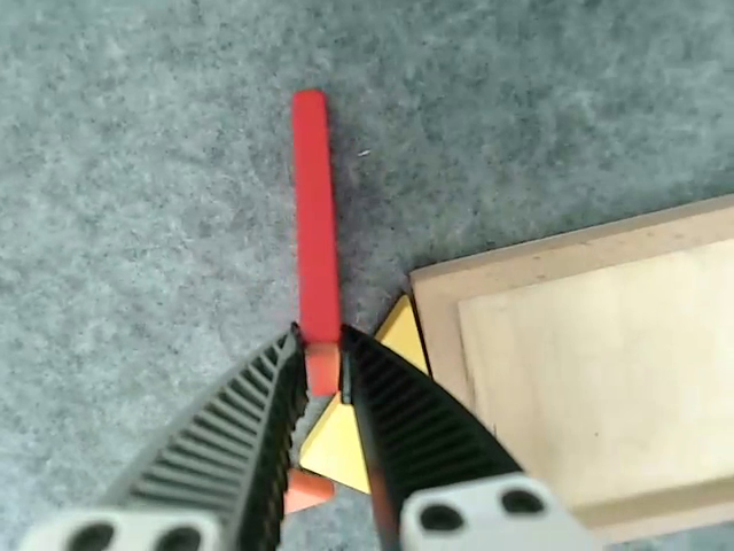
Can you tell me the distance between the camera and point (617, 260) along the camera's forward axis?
13.8 centimetres

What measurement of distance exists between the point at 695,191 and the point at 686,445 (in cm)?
9.1

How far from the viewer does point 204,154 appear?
12.3cm

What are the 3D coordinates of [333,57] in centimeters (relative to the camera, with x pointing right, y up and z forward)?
(-0.7, 4.9, 11.4)

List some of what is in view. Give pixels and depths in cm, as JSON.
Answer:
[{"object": "yellow triangle", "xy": [401, 333], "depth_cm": 14.2}]

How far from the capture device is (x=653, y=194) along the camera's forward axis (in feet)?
0.43

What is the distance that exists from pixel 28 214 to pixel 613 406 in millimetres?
175

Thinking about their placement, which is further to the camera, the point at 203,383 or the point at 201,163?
the point at 203,383

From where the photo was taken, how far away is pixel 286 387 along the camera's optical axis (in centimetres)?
10.1

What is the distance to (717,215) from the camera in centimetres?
13.4

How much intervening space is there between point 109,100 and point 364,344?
0.08 m

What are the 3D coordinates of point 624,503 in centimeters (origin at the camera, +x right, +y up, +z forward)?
(8.9, -7.5, 17.7)

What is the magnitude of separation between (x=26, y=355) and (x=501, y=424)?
5.64 inches

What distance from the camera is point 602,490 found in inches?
7.05

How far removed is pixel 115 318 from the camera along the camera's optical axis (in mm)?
143

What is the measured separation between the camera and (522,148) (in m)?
0.12

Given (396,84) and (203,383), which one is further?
(203,383)
